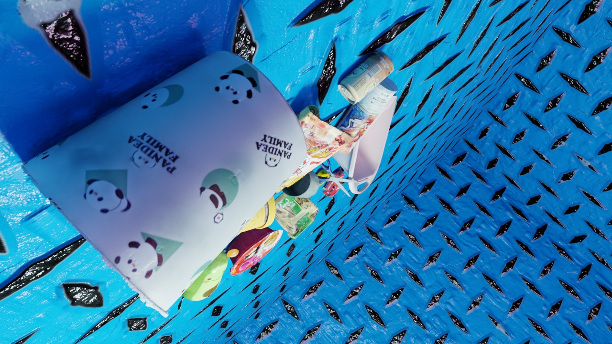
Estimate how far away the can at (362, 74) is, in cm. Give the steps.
Edges: (343, 96), (388, 56)
Physical size across the line of sight: about 12.8 cm
Size in the image = sqrt((388 - 343)^2 + (96 - 56)^2) = 60 px
Focal length: about 440 px
Depth = focal length * physical size / size in the image = 440 * 12.8 / 60 = 93.9 cm
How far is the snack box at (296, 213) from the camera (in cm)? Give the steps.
Edges: (278, 196), (307, 226)
Physical size across the line of sight: about 12.3 cm
Size in the image = sqrt((307 - 278)^2 + (226 - 196)^2) = 42 px
Depth = focal length * physical size / size in the image = 440 * 12.3 / 42 = 128.9 cm
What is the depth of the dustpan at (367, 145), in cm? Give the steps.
Edges: (334, 159), (396, 97)
Physical size across the line of sight: about 25.1 cm
Size in the image = sqrt((396 - 334)^2 + (159 - 97)^2) = 88 px
Depth = focal length * physical size / size in the image = 440 * 25.1 / 88 = 125.5 cm
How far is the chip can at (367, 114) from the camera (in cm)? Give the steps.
Edges: (390, 79), (346, 133)
Physical size across the line of sight: about 17.3 cm
Size in the image = sqrt((390 - 346)^2 + (133 - 79)^2) = 70 px
Depth = focal length * physical size / size in the image = 440 * 17.3 / 70 = 108.7 cm
